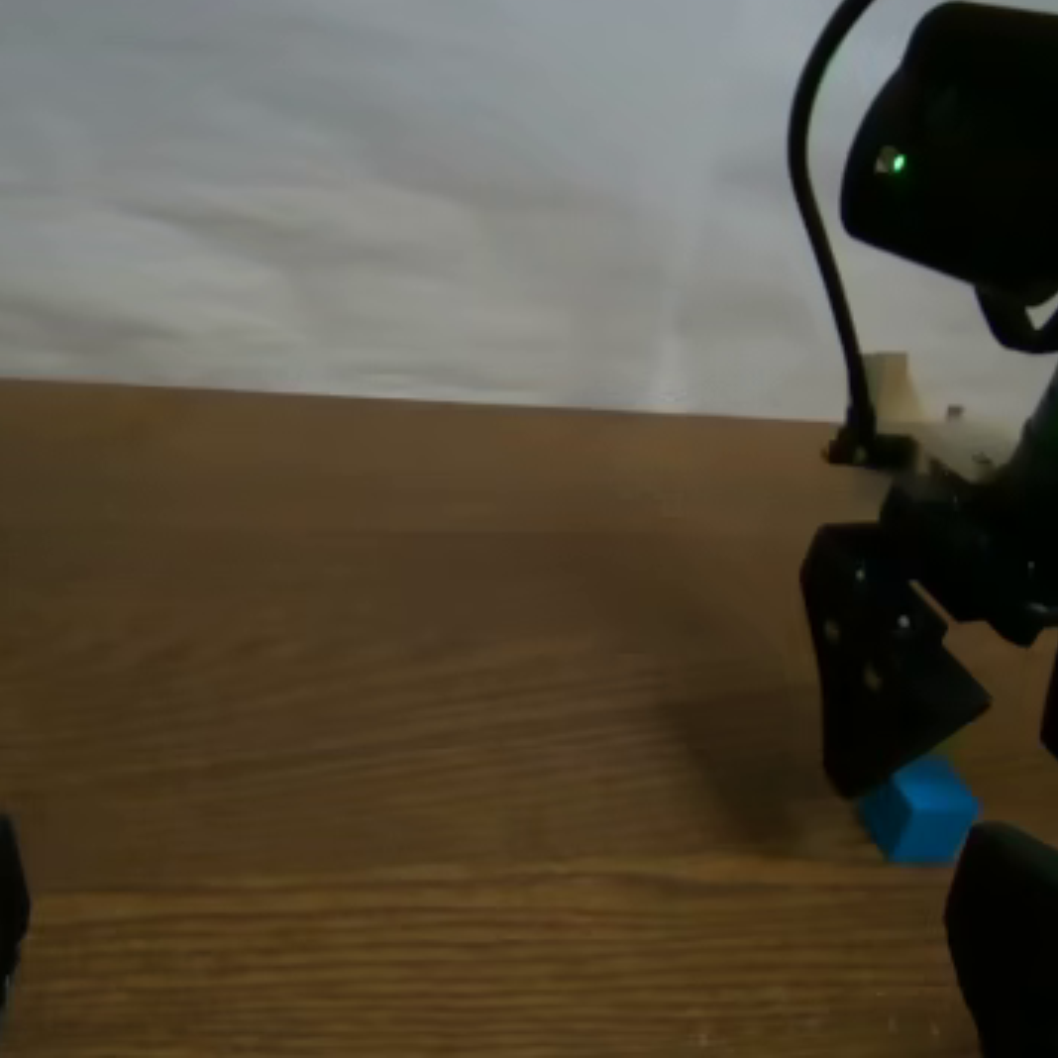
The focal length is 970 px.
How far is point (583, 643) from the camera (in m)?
0.434
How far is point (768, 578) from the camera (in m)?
0.502
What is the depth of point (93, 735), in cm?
34.6
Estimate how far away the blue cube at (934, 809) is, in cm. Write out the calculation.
Real size ≈ 3.7 cm
Opposite edges: (880, 848), (965, 788)
Apparent size = sqrt((965 - 880)^2 + (848 - 788)^2) = 104 px
Depth = focal length * real size / apparent size = 970 * 3.7 / 104 = 34.5 cm
